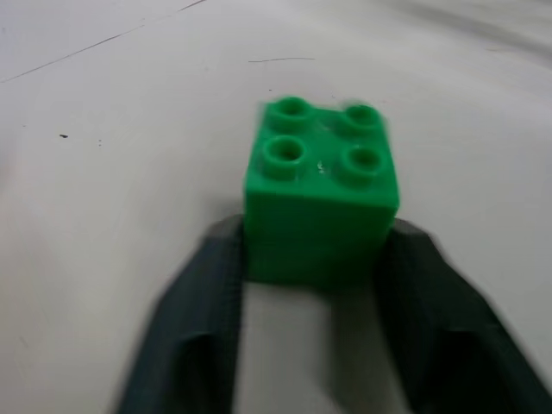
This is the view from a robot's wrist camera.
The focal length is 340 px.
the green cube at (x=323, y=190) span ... 48 mm
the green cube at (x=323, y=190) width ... 33 mm
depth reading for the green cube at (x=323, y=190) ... 75 mm
